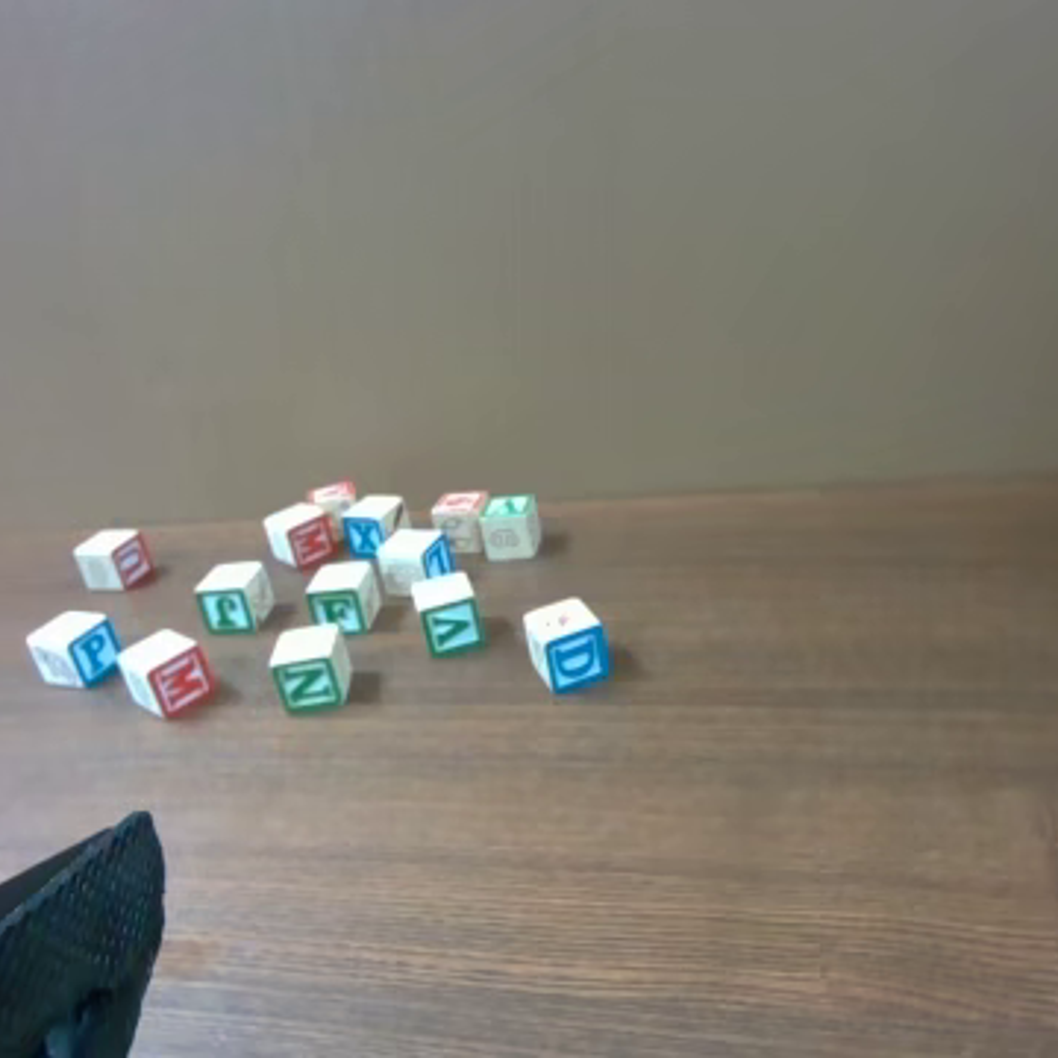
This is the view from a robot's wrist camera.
If one person said the pale wooden cube near [74, 645] is left of the green-faced cube near [310, 662] and another said the green-faced cube near [310, 662] is left of the pale wooden cube near [74, 645], which claim would be wrong, the first claim or the second claim?

the second claim

Is more or less of the pale wooden cube near [74, 645] found on the photo's left half than on its right half?

more

